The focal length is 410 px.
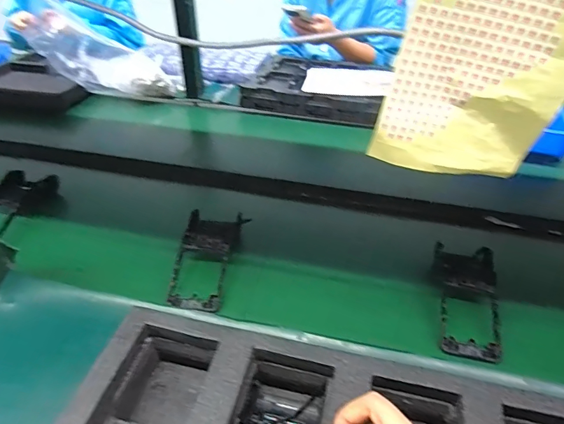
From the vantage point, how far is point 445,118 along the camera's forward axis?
12.32 inches

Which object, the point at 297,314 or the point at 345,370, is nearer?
the point at 345,370

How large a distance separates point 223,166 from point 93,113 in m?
0.356

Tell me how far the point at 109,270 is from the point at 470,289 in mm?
528

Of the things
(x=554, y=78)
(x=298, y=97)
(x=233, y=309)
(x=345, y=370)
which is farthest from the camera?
(x=298, y=97)

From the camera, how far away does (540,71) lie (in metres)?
0.279

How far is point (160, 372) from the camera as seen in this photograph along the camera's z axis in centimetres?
46.9

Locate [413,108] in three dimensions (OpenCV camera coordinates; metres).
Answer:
(0.100, -0.078, 0.309)

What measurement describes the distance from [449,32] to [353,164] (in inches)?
32.78

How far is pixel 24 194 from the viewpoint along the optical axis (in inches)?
27.69

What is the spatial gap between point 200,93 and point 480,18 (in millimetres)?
910

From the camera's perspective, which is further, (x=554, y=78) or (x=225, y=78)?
(x=225, y=78)

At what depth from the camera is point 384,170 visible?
105.8 cm

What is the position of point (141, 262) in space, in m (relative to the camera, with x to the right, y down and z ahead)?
(-0.218, 0.078, 0.653)

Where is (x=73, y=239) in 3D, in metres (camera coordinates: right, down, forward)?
(-0.325, 0.043, 0.662)

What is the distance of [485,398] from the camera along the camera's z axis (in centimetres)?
36.5

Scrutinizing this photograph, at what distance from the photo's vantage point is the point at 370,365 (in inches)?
15.45

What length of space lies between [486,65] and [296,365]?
31.0 cm

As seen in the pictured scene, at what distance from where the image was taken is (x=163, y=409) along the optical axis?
0.429 m

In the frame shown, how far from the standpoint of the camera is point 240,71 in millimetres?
1186

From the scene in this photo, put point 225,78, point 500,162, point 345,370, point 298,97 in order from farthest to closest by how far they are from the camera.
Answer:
point 225,78 → point 298,97 → point 345,370 → point 500,162

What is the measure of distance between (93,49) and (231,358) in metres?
0.965

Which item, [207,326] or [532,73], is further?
[207,326]
